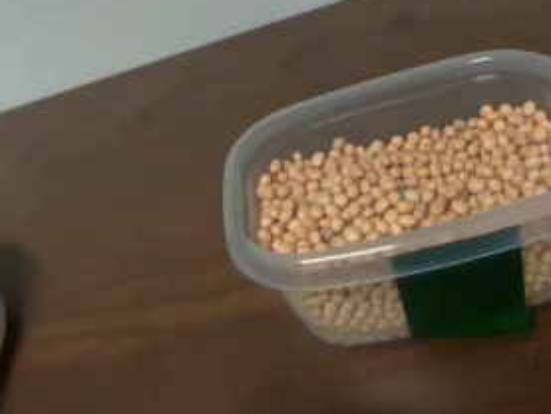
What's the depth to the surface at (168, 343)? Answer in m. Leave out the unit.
0.333
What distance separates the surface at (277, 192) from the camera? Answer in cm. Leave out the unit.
29.5
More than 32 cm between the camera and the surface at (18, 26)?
Yes.
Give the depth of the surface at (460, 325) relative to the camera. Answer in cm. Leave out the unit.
27.7
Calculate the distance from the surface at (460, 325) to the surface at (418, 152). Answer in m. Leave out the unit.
0.078
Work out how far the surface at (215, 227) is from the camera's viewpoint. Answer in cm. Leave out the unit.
39.3
